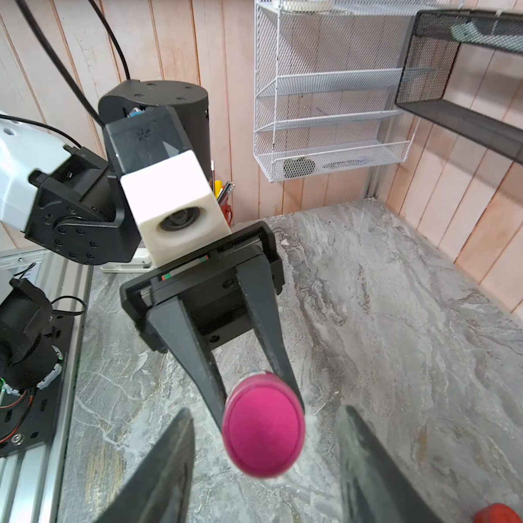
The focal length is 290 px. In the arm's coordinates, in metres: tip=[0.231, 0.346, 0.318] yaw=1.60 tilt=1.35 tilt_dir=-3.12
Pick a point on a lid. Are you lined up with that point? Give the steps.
Lid: pixel (263, 434)
Going straight down, the gripper lands at: (269, 449)
Gap right in the image ≈ -0.002 m
Gap up in the image ≈ 0.005 m
Image right, in the arm's axes = (cos(yaw), sin(yaw)) = (cos(1.60), sin(1.60)) = (-0.029, 1.000)
Image up, in the arm's axes = (-sin(yaw), cos(yaw)) = (-1.000, -0.029)
Move = gap right × image right + gap up × image up = -0.002 × (-0.029, 1.000) + 0.005 × (-1.000, -0.029) = (-0.005, -0.002) m
Goal = tip + move = (0.231, 0.346) + (-0.005, -0.002) = (0.226, 0.344) m
Distance to move = √((-0.005)² + (-0.002)²) = 0.005 m
Lined up (within 0.02 m)? 0.005 < 0.02, so yes
